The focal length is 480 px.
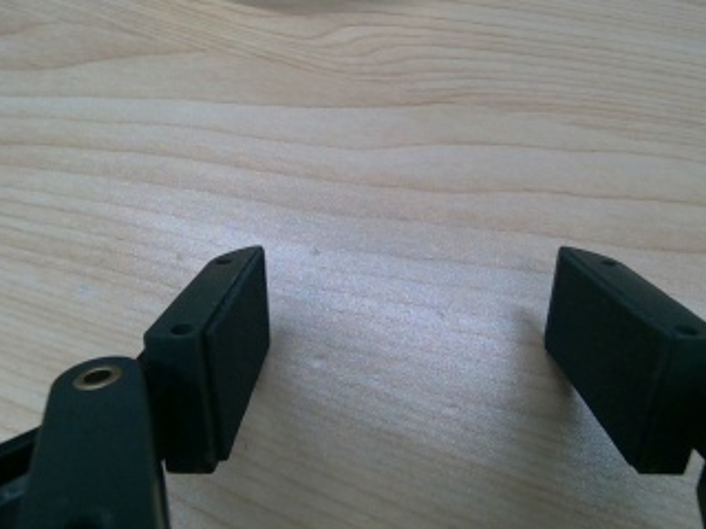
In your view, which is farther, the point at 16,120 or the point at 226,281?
the point at 16,120

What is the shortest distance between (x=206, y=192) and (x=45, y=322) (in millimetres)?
49

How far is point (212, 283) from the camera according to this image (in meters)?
0.08

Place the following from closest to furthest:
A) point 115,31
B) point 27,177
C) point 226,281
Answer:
1. point 226,281
2. point 27,177
3. point 115,31

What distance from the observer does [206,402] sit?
67mm

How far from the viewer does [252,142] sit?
13.7 centimetres

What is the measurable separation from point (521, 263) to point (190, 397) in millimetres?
84

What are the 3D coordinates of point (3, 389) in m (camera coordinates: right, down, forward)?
(-0.075, 0.027, 0.106)

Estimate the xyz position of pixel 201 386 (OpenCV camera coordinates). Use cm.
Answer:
(-2.1, 1.7, 6.6)

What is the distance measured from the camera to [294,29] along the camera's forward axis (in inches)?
6.31

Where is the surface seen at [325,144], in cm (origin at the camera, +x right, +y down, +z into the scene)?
(-0.8, -3.4, 13.6)

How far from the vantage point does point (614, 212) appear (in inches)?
4.87

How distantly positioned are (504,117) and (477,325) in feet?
0.22

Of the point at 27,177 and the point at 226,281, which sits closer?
the point at 226,281

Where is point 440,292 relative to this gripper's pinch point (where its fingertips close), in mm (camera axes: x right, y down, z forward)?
(8, 0, 2)

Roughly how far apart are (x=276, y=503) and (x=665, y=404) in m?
0.07

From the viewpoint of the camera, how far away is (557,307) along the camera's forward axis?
0.291ft

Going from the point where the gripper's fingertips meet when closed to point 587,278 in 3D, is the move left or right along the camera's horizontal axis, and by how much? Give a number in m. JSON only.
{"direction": "right", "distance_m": 0.027}

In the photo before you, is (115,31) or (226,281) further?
(115,31)

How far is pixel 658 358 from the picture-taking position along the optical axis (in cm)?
6.4

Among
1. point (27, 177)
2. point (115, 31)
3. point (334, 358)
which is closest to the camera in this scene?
point (334, 358)

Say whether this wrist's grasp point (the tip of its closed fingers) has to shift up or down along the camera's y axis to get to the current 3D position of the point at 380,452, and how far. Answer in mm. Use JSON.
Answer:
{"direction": "down", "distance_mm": 32}

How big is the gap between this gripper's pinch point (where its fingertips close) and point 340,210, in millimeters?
29

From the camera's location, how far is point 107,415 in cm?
5.7

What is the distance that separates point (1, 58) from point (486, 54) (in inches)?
6.14

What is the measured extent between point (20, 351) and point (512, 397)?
11.0 cm

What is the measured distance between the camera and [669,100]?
142 millimetres
